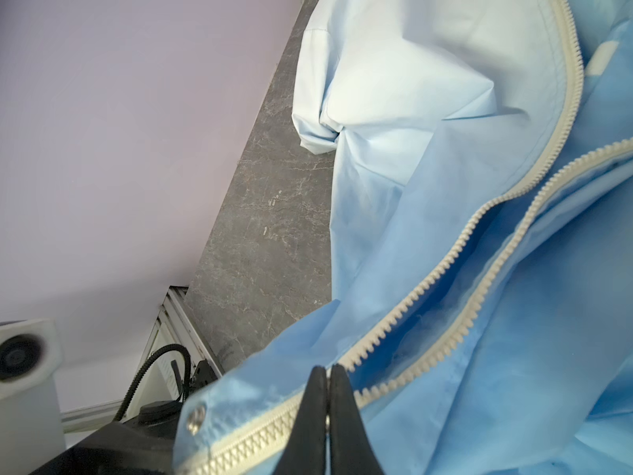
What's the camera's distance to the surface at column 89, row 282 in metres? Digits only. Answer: 0.521
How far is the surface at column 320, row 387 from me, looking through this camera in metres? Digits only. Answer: 0.082
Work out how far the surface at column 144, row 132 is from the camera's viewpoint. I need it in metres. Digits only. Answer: 0.487
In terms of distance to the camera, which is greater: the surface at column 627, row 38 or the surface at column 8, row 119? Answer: surface at column 8, row 119
